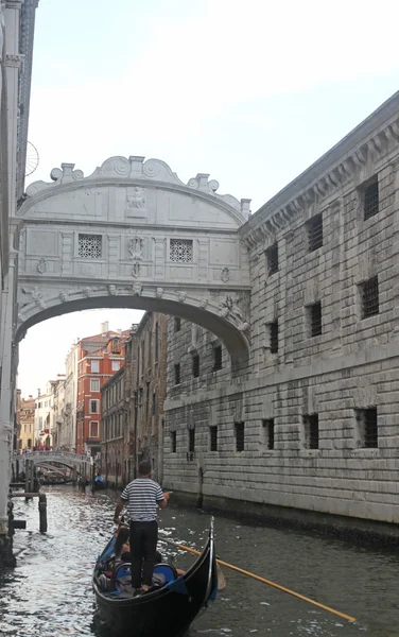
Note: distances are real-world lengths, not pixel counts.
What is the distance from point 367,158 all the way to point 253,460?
918 centimetres

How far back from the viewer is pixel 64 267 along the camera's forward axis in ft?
75.1

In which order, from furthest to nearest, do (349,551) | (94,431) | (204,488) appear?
(94,431) > (204,488) > (349,551)

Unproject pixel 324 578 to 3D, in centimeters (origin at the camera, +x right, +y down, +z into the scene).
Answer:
(172, 357, 1198)

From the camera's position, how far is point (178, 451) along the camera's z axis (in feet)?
101

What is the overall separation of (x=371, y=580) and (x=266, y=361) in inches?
446

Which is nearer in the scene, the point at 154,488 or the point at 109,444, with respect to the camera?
the point at 154,488

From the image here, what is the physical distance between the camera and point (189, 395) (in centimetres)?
2988

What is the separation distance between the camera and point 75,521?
24031mm

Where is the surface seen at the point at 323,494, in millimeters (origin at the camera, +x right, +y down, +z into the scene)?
(2667, 3788, 18781)

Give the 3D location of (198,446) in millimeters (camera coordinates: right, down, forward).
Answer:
(-17, 4169, 28391)

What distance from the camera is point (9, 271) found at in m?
15.2

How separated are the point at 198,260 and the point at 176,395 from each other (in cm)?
934

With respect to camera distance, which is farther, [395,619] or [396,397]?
[396,397]

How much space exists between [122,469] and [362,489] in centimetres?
3532

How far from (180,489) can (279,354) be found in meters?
9.83

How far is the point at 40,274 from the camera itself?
2264 cm

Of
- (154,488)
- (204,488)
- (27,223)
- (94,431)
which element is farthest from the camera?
(94,431)

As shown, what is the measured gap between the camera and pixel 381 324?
16812 millimetres

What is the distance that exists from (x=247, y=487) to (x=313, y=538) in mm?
6174

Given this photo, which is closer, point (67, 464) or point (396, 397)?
point (396, 397)

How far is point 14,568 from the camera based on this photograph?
13.2 metres

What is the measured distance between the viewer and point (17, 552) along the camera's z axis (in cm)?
1561
